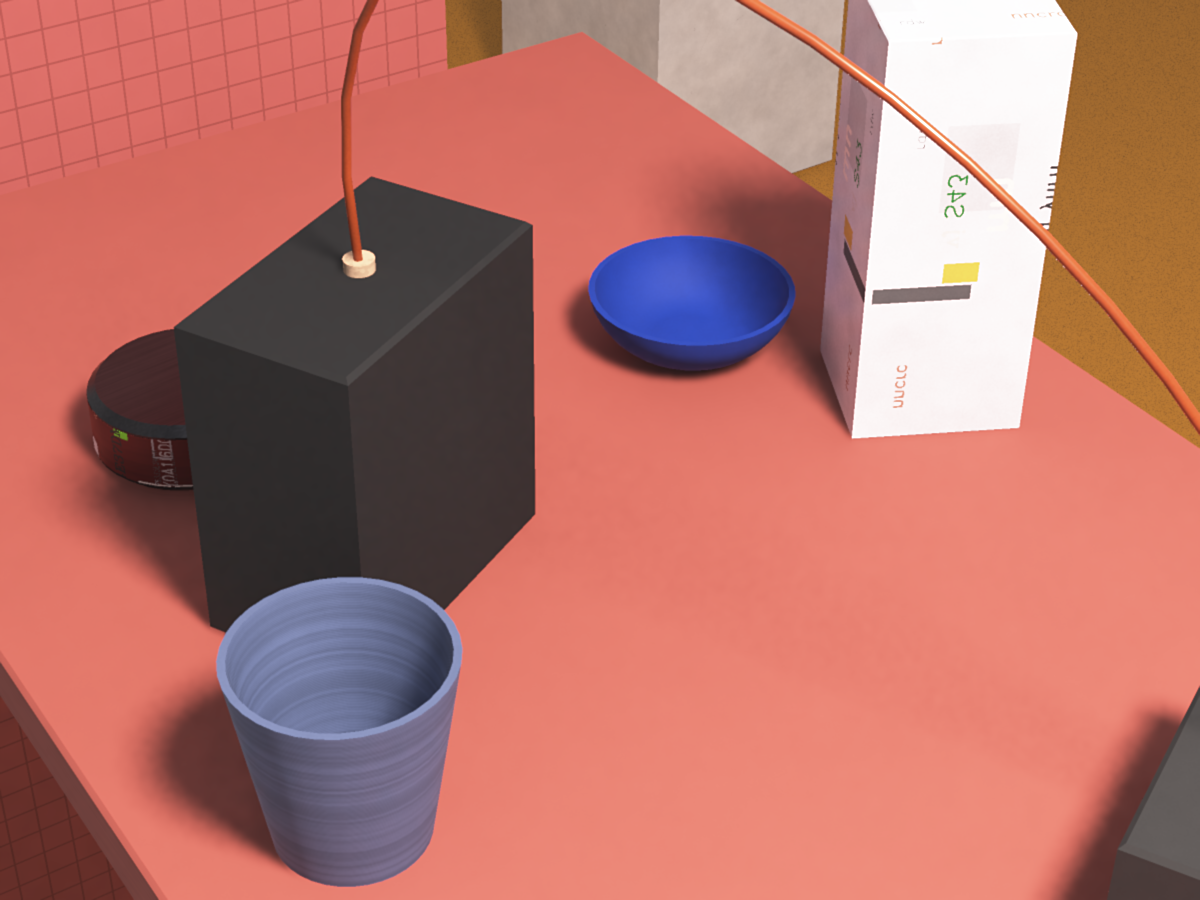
The z-distance from the camera to point 332,769 is 74 cm.
In this image, the depth of the cup near 344,685 is roughly 81 cm.
The distance between the lens and the bowl near 691,300 is 109 cm.
Between point 1042,321 and the box near 930,224, the one lying at greater depth is point 1042,321.
Of point 602,397 and point 352,691, the one sitting further away is point 602,397.
